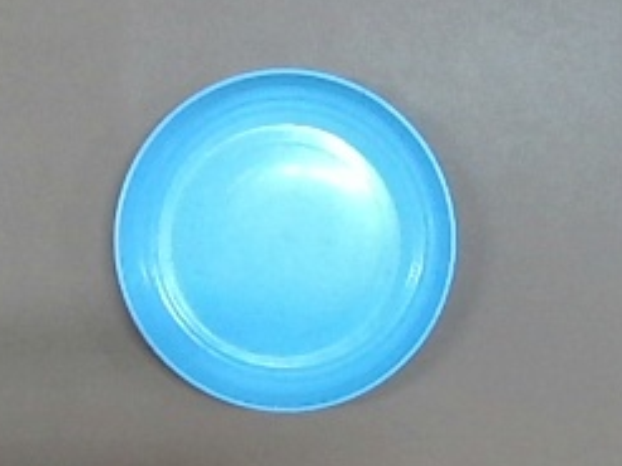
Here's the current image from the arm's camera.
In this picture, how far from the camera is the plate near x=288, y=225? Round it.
57cm
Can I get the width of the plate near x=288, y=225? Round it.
19cm
